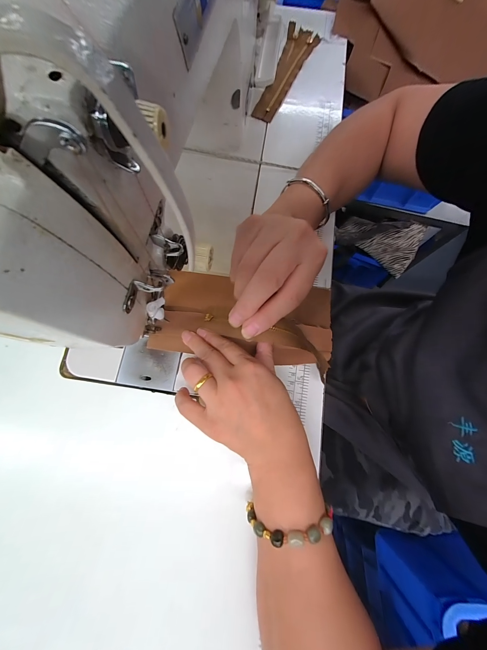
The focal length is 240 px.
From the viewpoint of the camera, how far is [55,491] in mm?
347

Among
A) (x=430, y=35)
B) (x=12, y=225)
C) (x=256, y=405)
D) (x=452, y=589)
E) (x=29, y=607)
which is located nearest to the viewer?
(x=12, y=225)

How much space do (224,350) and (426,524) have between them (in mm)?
422

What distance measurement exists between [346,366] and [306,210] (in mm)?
313

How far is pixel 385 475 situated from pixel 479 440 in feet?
0.59

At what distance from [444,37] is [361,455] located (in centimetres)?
73.7

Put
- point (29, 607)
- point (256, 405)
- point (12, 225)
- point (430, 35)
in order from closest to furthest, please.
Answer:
point (12, 225), point (256, 405), point (29, 607), point (430, 35)

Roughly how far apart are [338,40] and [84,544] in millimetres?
856

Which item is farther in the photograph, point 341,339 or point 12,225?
point 341,339

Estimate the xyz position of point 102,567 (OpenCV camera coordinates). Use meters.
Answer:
(-0.176, 0.303, 0.303)

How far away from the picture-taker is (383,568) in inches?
19.23

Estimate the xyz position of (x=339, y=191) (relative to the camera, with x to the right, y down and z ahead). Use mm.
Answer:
(110, -152, 277)

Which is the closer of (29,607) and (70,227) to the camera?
(70,227)

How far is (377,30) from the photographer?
0.41 m

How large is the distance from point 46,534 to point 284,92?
69.9cm

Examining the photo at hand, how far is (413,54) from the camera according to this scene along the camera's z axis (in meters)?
0.46

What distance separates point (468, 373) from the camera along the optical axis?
8.68 inches

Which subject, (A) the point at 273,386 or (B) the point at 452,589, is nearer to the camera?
(A) the point at 273,386

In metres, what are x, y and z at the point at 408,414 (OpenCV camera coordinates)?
(0.216, 0.117, 0.317)

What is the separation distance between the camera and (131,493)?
39.3 cm

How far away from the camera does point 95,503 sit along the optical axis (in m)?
0.36

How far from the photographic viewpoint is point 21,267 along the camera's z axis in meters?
0.08

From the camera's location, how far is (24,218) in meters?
0.08
